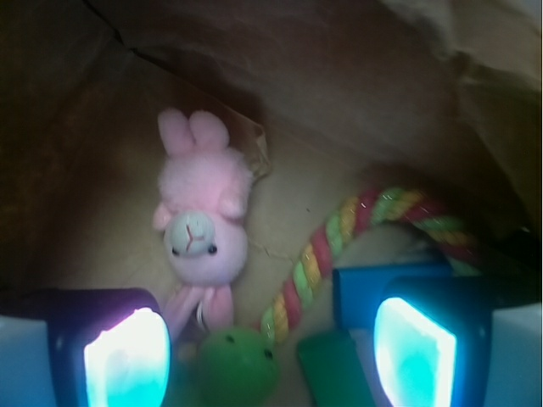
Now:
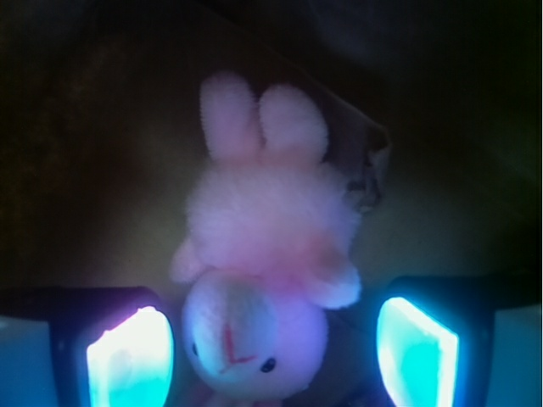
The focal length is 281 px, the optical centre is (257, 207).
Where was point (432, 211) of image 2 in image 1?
[299, 171]
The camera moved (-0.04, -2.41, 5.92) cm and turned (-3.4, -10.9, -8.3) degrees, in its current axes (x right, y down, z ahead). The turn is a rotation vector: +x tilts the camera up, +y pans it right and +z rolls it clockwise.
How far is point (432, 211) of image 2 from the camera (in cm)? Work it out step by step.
Same point in image 1: (299, 171)
Lens distortion: small
Corrected for the turn = (299, 171) rotated by (3.4, 10.9, 8.3) degrees = (363, 163)
Parallax in x = 363 - 432 = -69 px
Pixels from centre = 363 - 257 = 106 px
Depth = (focal length × move right - pixels from centre × move ahead) / parallax = (281 × (-0.04) - 106 × 5.92) / (-69) = (-11.24 - 627.52) / (-69) = -638.76 / (-69) = 9.3 cm
